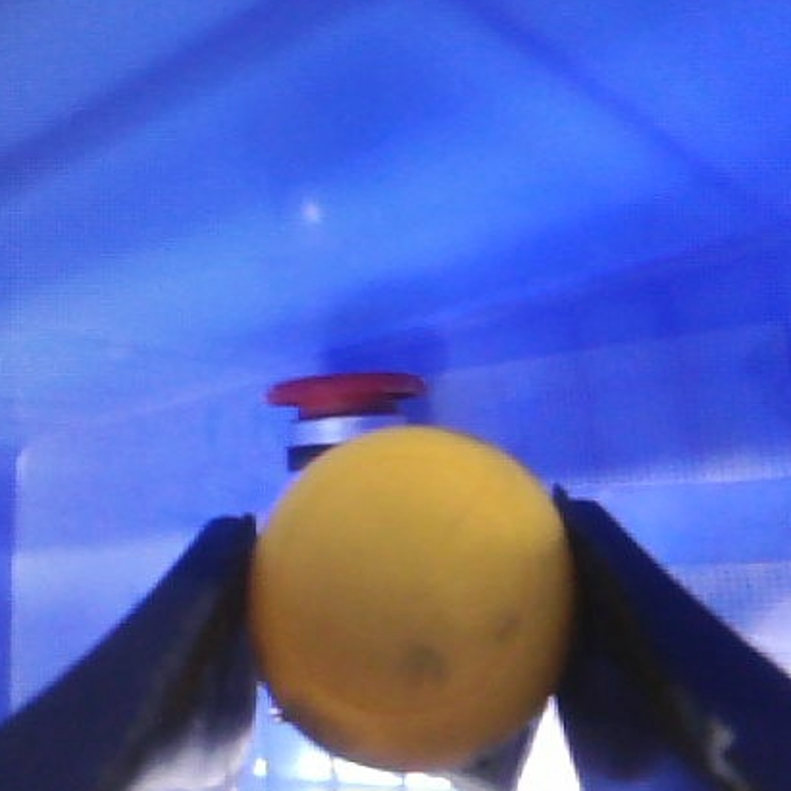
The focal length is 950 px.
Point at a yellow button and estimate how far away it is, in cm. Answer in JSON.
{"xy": [412, 603], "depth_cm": 10.1}
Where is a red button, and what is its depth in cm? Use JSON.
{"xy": [345, 395], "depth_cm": 21.2}
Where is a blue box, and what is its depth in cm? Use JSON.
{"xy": [643, 133], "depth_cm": 14.2}
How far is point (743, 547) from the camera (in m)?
0.188
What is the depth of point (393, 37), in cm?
11.1
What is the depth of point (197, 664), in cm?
8.5
